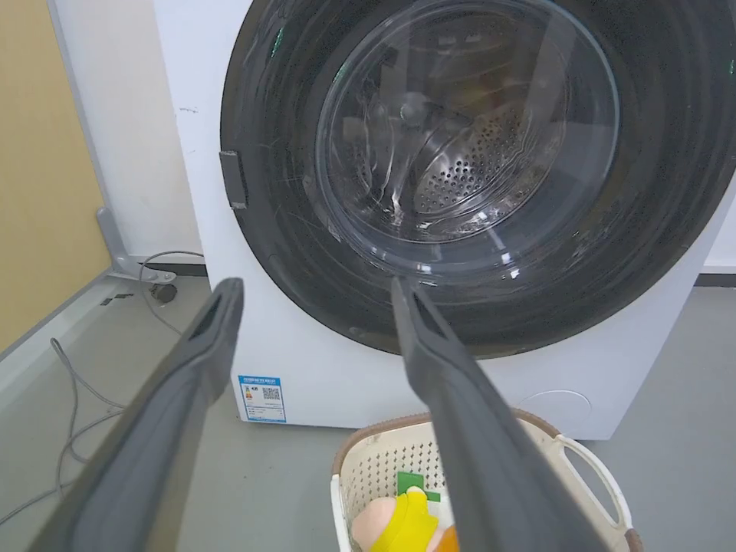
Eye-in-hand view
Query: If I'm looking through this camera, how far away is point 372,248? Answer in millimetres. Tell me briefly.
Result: 489 millimeters or so.
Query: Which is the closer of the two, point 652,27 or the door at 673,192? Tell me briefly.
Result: It's point 652,27.
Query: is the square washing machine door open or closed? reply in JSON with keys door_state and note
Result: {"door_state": "closed", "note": "the washing machine door is round, not square"}
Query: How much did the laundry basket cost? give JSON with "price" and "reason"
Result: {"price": null, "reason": "can't tell the basket's price from a photo"}
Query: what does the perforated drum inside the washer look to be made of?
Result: It looks like shiny metal, probably stainless steel.
